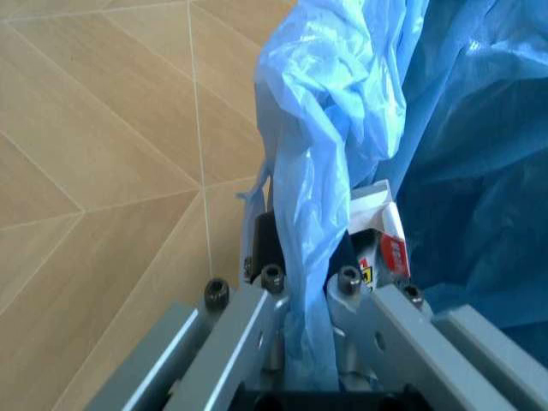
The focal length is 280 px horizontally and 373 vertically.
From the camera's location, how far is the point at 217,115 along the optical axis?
0.556 metres

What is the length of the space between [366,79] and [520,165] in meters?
0.151

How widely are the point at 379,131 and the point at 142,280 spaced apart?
43.1 centimetres

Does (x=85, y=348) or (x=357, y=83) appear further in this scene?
(x=85, y=348)

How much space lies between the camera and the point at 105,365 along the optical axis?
15.63 inches

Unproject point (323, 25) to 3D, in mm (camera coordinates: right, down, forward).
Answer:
(16, -45, 90)

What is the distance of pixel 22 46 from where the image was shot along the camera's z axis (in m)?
0.589

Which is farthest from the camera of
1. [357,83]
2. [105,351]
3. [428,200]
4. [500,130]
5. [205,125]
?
[205,125]

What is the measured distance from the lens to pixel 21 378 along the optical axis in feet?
1.266

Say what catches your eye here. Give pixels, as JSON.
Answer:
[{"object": "crinkled light-blue bag", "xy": [342, 129]}]

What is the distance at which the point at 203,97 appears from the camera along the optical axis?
1.866 feet

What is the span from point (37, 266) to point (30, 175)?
0.449 feet

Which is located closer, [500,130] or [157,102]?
[500,130]

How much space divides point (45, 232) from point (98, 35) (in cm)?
35.4

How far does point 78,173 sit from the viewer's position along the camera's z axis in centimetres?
49.7

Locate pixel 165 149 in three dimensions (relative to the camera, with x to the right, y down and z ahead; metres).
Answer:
(-0.202, -0.083, 0.523)

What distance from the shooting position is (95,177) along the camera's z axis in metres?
0.496

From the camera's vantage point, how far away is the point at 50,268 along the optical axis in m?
0.439
